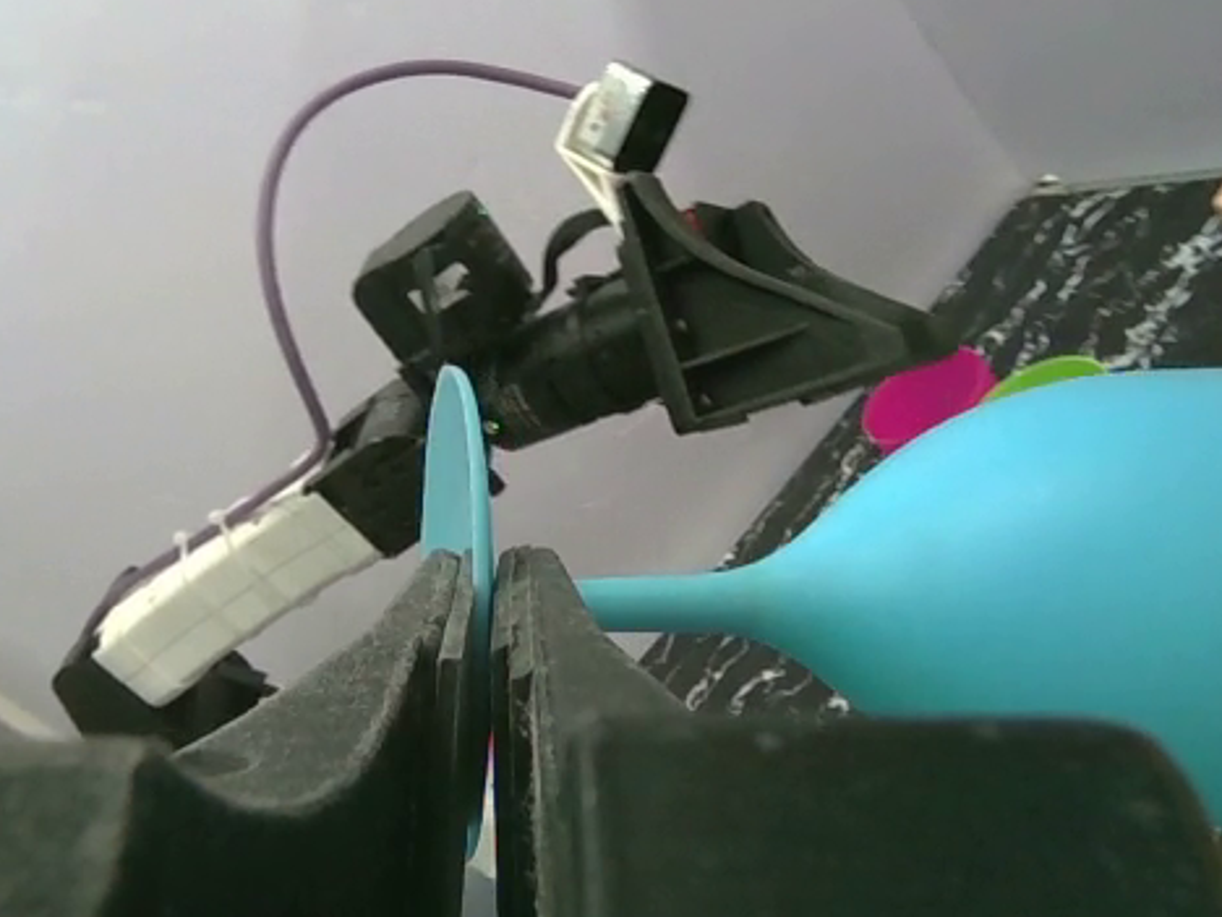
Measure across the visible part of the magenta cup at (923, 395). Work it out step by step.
Physical size ~ 8.2 cm
Opposite edges: (865, 429), (985, 361)
Apparent size = sqrt((985 - 865)**2 + (429 - 361)**2) = 138 px
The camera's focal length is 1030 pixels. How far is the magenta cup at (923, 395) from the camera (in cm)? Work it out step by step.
Distance from the camera = focal length * physical size / apparent size = 1030 * 8.2 / 138 = 61.2 cm
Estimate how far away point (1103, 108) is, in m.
0.918
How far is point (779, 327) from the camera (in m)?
0.375
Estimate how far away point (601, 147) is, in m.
0.429
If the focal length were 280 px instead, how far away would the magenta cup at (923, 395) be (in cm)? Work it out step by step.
Distance from the camera = focal length * physical size / apparent size = 280 * 8.2 / 138 = 16.6 cm
